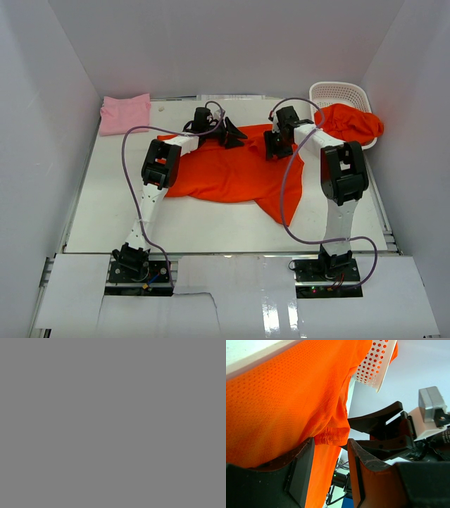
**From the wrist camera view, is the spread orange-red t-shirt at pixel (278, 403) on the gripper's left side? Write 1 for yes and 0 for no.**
1

